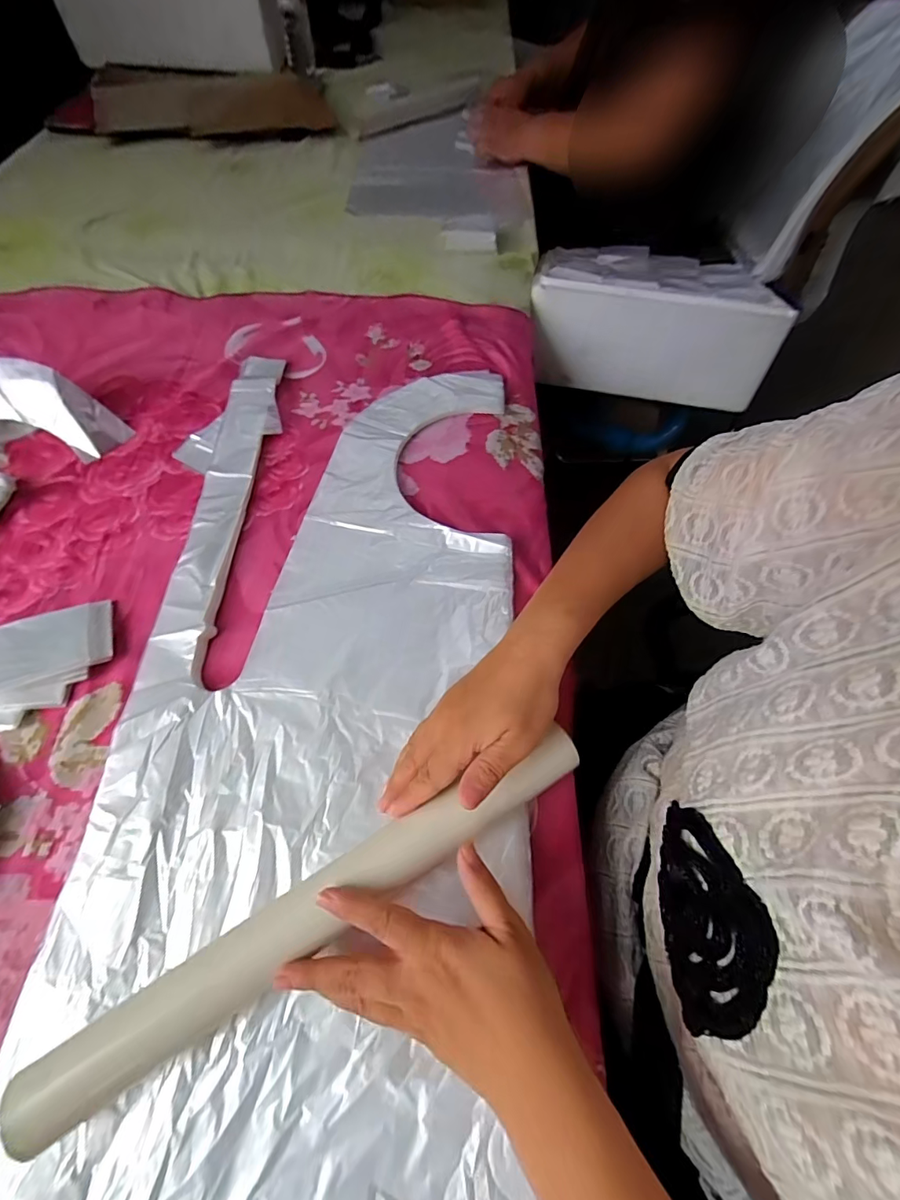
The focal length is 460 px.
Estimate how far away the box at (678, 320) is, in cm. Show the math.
Endpoints: (530, 293), (786, 339)
Real size ≈ 41.6 cm
Size in pixels = √((786 − 530)² + (339 − 293)²) = 260 px
Distance from the camera = focal length × real size / size in pixels = 460 × 41.6 / 260 = 73.6 cm
